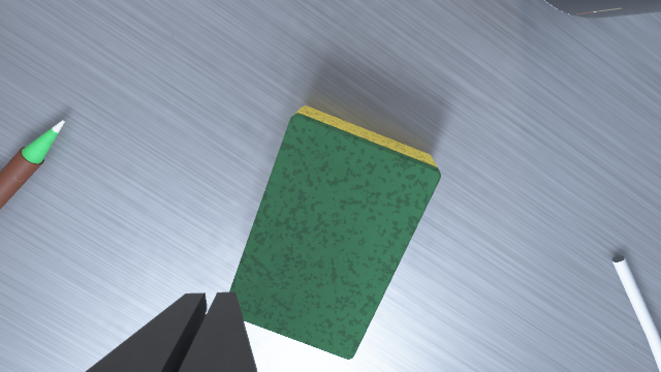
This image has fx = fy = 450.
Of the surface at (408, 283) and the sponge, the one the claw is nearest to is the sponge.
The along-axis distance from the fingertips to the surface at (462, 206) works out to 12 centimetres.
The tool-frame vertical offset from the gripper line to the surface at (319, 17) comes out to 7 centimetres up.
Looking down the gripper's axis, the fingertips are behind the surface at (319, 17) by 14 centimetres.
